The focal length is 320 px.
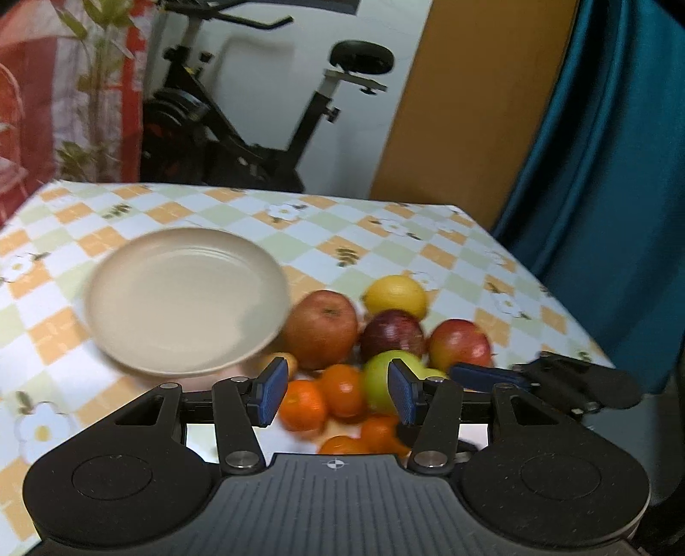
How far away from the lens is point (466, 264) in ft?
1.57

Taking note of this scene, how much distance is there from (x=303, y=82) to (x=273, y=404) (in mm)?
1304

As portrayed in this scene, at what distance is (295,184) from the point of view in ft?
3.61

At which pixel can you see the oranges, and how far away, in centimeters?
(304, 404), 20.5 centimeters

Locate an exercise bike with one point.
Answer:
(221,130)

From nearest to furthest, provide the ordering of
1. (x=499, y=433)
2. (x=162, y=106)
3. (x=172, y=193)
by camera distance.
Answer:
(x=499, y=433)
(x=172, y=193)
(x=162, y=106)

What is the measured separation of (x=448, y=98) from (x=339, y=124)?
2.285 feet

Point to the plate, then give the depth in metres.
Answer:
(184, 300), 0.276 metres

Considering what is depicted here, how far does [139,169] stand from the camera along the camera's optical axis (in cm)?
106.1

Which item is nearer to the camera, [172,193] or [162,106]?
[172,193]

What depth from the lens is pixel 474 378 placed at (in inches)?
7.75

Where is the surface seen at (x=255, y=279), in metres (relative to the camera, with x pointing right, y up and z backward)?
(-0.082, 0.010, -0.317)

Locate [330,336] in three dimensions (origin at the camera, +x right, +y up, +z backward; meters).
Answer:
(-0.005, -0.035, -0.236)

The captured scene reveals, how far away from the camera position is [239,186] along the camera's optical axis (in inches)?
43.31

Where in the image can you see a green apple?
[381,381]

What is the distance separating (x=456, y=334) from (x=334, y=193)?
1187 millimetres

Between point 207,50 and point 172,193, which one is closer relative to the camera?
point 172,193

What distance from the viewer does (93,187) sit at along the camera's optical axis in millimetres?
401

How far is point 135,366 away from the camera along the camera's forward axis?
194 mm

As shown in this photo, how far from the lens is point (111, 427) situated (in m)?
0.06
